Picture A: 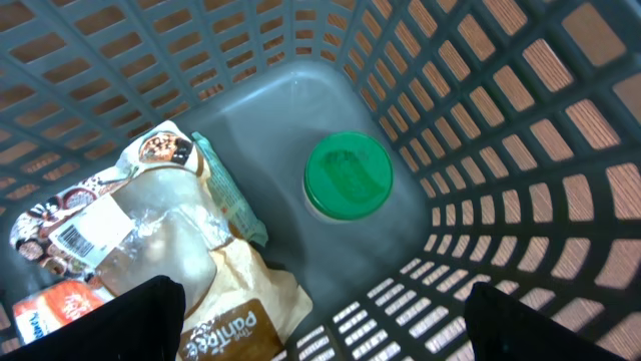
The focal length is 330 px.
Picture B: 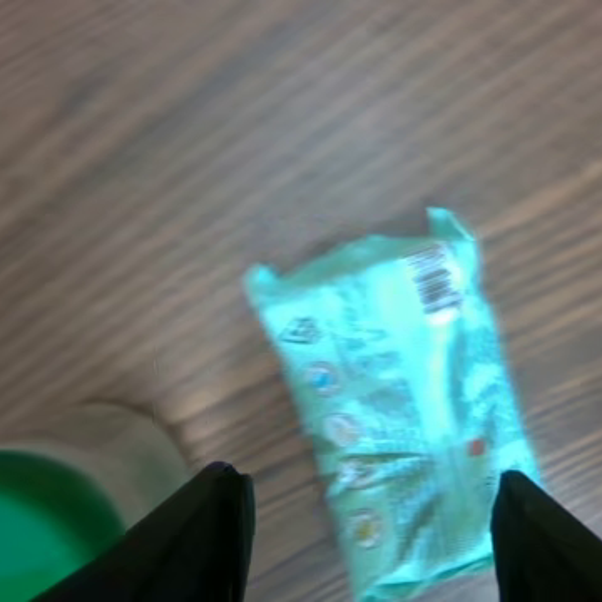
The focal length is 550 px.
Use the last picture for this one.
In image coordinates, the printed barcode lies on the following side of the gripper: right.
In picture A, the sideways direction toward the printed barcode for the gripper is left.
